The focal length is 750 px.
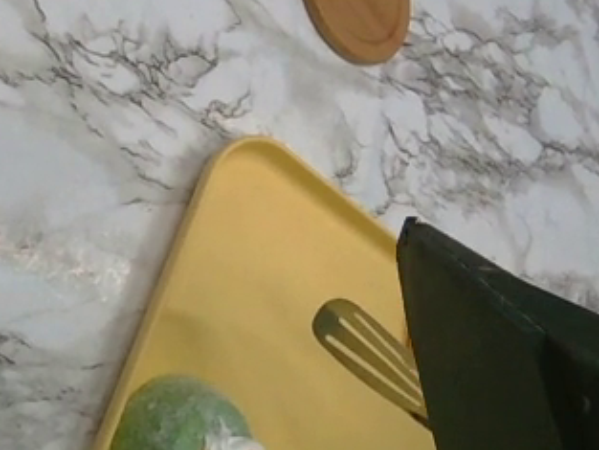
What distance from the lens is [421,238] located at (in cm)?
14.1

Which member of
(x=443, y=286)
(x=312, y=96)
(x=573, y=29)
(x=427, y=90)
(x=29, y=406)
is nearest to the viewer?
(x=443, y=286)

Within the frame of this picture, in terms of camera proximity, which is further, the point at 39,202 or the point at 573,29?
the point at 573,29

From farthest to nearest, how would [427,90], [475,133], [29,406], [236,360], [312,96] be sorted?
[475,133] → [427,90] → [312,96] → [236,360] → [29,406]

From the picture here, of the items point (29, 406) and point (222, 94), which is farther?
point (222, 94)

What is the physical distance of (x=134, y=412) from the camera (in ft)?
0.95

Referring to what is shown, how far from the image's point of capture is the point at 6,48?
0.893ft

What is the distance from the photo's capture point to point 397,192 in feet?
1.44

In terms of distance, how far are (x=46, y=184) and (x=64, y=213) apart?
0.01 meters

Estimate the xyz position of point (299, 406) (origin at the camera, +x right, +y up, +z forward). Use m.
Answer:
(-0.001, -0.085, 0.365)

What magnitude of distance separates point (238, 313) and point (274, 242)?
1.57 inches

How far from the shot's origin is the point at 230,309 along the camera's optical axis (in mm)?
339

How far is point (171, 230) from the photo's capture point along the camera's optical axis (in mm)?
322

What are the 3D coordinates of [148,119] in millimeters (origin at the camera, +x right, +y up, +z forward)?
(-66, 45, 318)

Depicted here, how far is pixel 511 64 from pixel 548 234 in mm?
125

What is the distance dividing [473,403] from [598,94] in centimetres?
59.5

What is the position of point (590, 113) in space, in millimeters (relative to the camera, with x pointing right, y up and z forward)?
(237, 92, 635)

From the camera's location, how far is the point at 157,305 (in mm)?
305

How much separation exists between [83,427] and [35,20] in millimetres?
159

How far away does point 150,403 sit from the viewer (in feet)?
0.95

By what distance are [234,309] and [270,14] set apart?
150mm

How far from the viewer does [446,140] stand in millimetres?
479

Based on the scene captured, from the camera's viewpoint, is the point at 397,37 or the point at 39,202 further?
the point at 397,37
